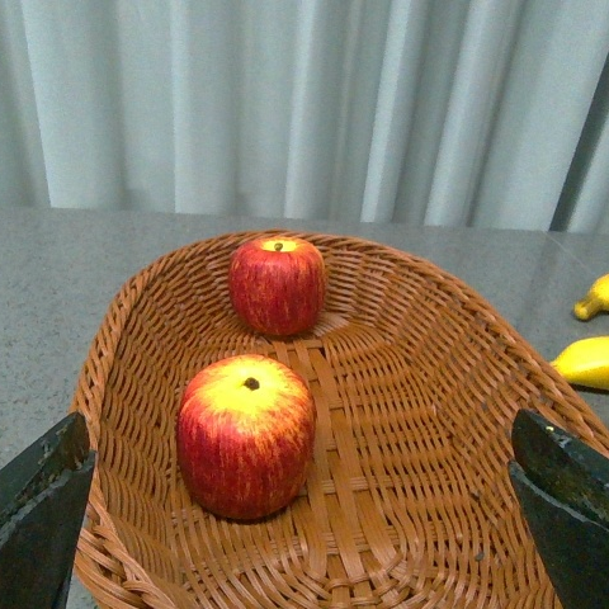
### Range to the wicker basket seen at (x=405, y=519)? In cm, please.
24.5

### Gripper vs the wicker basket seen at (x=405, y=519) in the camera picture: move up or move down to point straight at it?
down

### Distance from the end of the fingers to the apple seen at (x=248, y=415), please. In cm, please.
12.3

### Looking at the image, how far left or right of the fingertips is the wicker basket seen at (x=405, y=519)? In cm, please. Use signs: + is left.
-6.7

